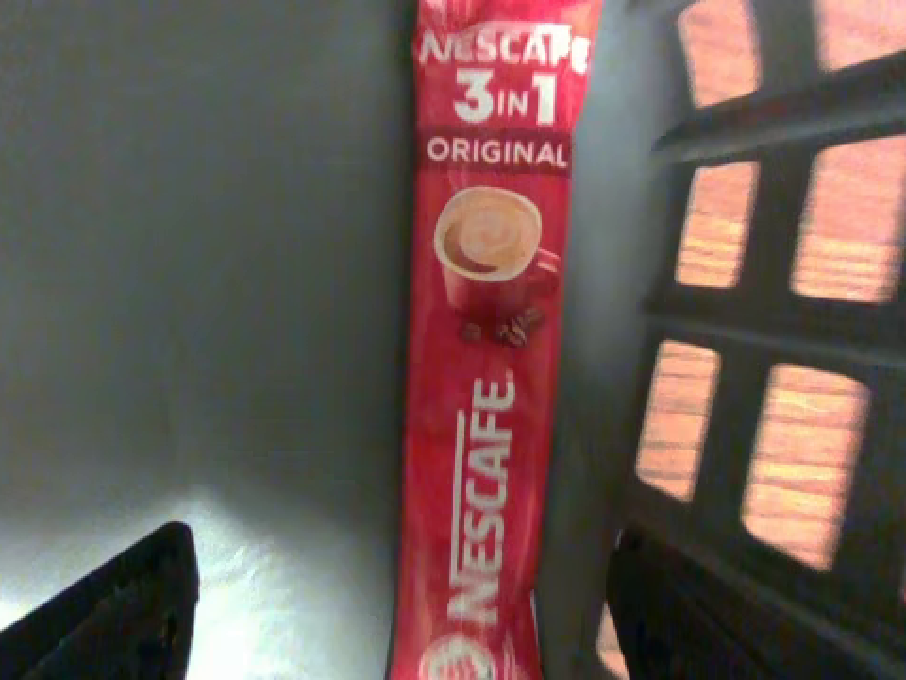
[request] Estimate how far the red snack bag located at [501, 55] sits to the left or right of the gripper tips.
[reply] Right: 1.8 cm
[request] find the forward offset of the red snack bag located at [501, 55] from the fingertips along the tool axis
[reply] Approx. 4.4 cm
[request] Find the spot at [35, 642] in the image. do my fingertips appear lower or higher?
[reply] Higher
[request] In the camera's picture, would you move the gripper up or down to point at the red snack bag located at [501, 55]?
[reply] Up
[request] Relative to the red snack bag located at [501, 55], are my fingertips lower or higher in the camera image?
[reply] Lower
